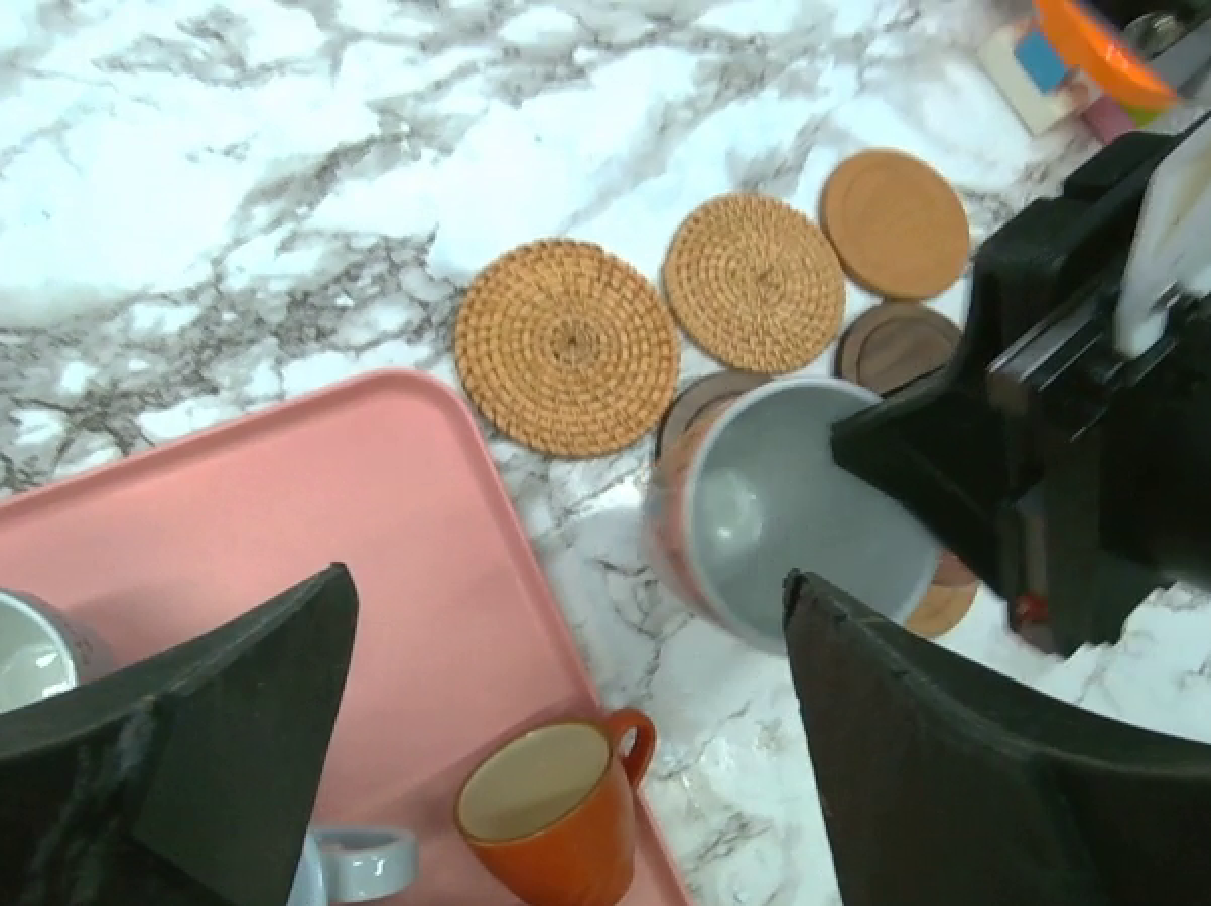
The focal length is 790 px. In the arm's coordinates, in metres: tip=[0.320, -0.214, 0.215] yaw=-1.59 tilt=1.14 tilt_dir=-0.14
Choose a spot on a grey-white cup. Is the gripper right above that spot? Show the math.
Grey-white cup: pixel (361, 864)
Going straight down, the gripper lands at: (471, 646)
Gap right in the image: about -0.038 m
Gap up in the image: about -0.068 m
Image right, in the arm's axes = (cos(yaw), sin(yaw)) = (cos(-1.59), sin(-1.59)) = (-0.019, -1.000)
Image up, in the arm's axes = (-sin(yaw), cos(yaw)) = (1.000, -0.019)
Move = gap right * image right + gap up * image up = -0.038 * (-0.019, -1.000) + (-0.068) * (1.000, -0.019) = (-0.067, 0.039) m
Goal = tip + move = (0.320, -0.214) + (-0.067, 0.039) = (0.253, -0.175) m
Length of the move = sqrt((-0.067)^2 + 0.039^2) = 0.078 m
Lined up (within 0.02 m)? 0.078 >= 0.02, so no
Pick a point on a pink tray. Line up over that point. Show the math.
Pink tray: pixel (369, 474)
Going straight down, the gripper lands at: (471, 646)
Gap right in the image: about -0.046 m
Gap up in the image: about 0.072 m
Image right, in the arm's axes = (cos(yaw), sin(yaw)) = (cos(-1.59), sin(-1.59)) = (-0.019, -1.000)
Image up, in the arm's axes = (-sin(yaw), cos(yaw)) = (1.000, -0.019)
Move = gap right * image right + gap up * image up = -0.046 * (-0.019, -1.000) + 0.072 * (1.000, -0.019) = (0.073, 0.045) m
Goal = tip + move = (0.320, -0.214) + (0.073, 0.045) = (0.393, -0.169) m
Length of the move = sqrt(0.073^2 + 0.045^2) = 0.086 m
Already lined up (within 0.02 m)? 0.086 >= 0.02, so no
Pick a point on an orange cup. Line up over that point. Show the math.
Orange cup: pixel (545, 814)
Going straight down, the gripper lands at: (471, 646)
Gap right in the image: about 0.025 m
Gap up in the image: about -0.062 m
Image right, in the arm's axes = (cos(yaw), sin(yaw)) = (cos(-1.59), sin(-1.59)) = (-0.019, -1.000)
Image up, in the arm's axes = (-sin(yaw), cos(yaw)) = (1.000, -0.019)
Move = gap right * image right + gap up * image up = 0.025 * (-0.019, -1.000) + (-0.062) * (1.000, -0.019) = (-0.062, -0.024) m
Goal = tip + move = (0.320, -0.214) + (-0.062, -0.024) = (0.258, -0.238) m
Length of the move = sqrt((-0.062)^2 + (-0.024)^2) = 0.066 m
Already lined up (within 0.02 m)? 0.066 >= 0.02, so no
